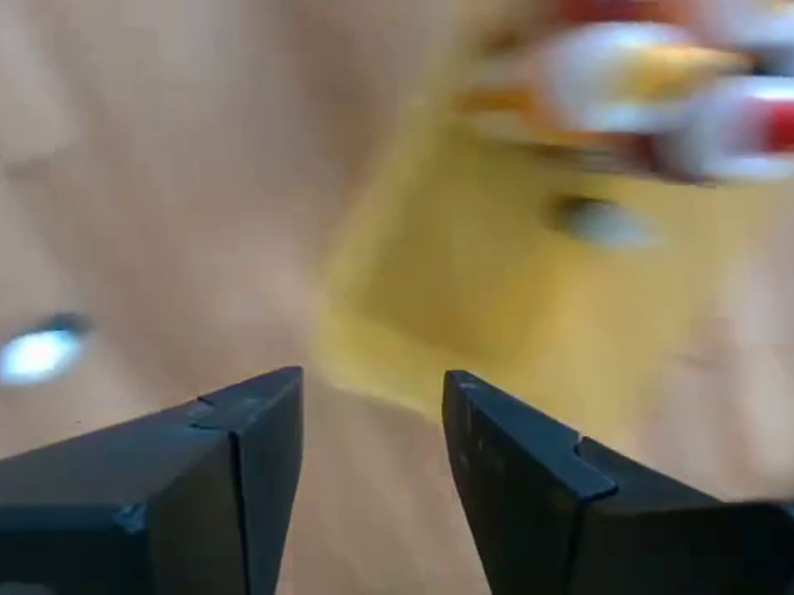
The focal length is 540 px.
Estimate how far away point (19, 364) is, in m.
0.215
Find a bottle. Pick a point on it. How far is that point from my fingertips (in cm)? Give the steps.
Where the fingertips would meet: pixel (381, 390), depth ≈ 10.9 cm
Bottle: pixel (604, 81), depth ≈ 14.0 cm
Ahead = object depth - fingertip depth = 14.0 - 10.9 = 3.1 cm
Right of the fingertips ≈ 6.2 cm
Down from the fingertips ≈ -7.6 cm
Distance = √(ahead² + right² + down²) = √(3.1² + 6.2² + (-7.6)²) = 10.3 cm
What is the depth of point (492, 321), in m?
0.265
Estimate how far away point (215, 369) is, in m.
0.259
